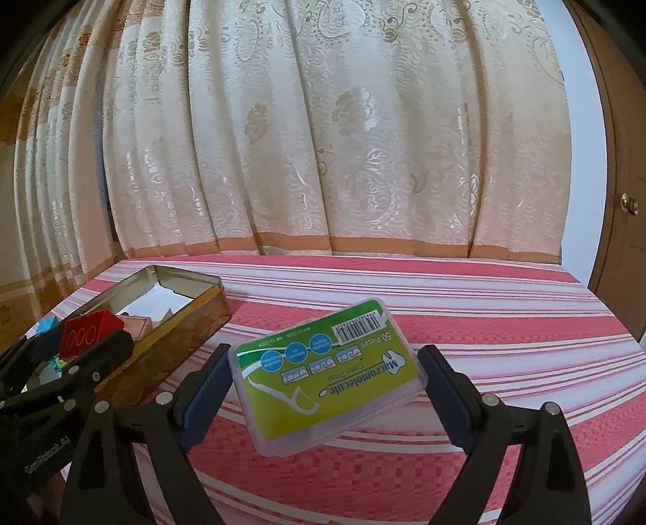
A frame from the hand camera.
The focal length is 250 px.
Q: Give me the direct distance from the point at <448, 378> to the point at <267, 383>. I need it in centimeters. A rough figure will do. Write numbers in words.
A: Seven centimetres
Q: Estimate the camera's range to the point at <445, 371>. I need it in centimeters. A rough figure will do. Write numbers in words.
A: Eight centimetres
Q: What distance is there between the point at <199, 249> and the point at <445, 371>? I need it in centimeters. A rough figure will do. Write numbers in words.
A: Fifty-five centimetres
